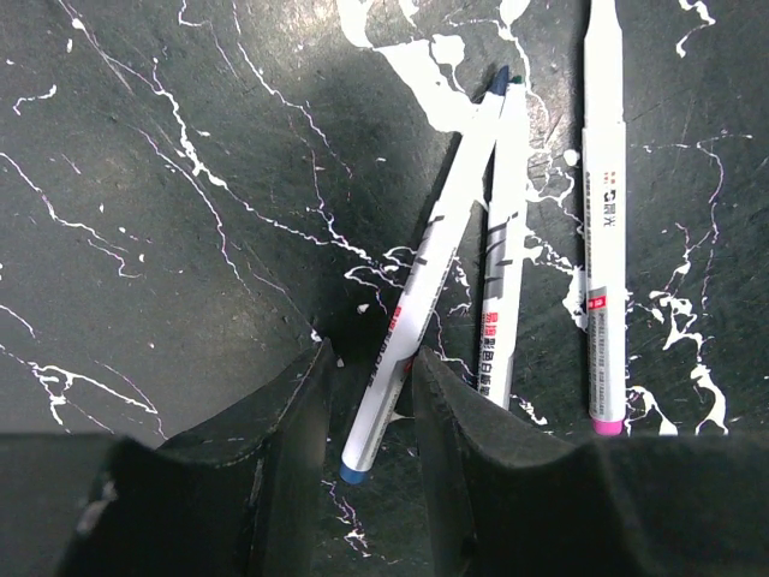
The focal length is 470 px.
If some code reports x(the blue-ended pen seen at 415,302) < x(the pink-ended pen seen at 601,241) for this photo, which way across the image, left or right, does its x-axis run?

right

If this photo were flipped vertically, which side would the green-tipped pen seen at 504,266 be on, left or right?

right

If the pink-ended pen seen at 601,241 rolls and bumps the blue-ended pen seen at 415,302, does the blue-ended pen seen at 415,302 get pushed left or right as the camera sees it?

left

